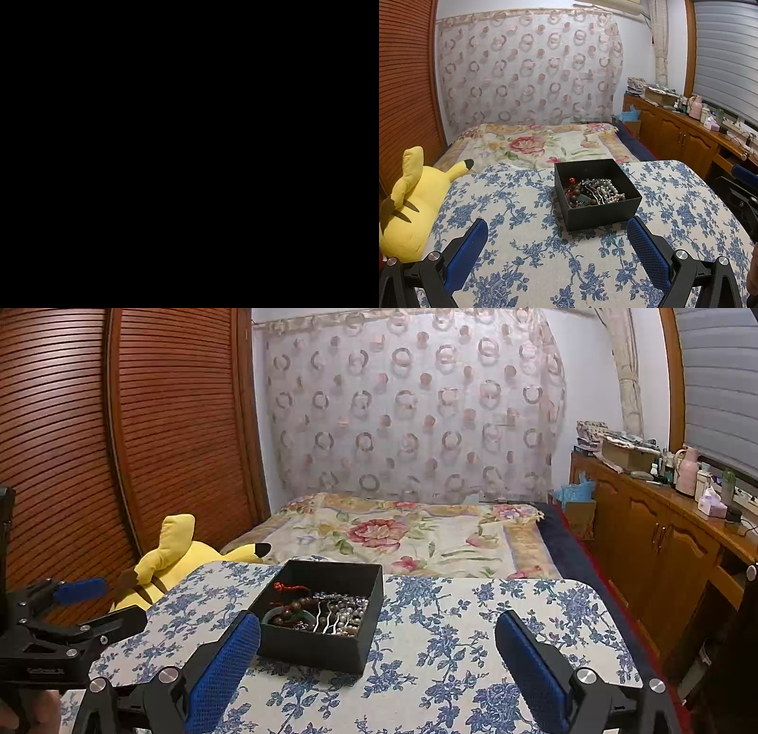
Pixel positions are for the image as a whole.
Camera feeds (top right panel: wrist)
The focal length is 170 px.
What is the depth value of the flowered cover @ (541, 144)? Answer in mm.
1193 mm
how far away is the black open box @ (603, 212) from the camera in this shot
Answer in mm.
256 mm
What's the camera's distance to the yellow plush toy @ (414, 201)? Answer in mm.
377 mm
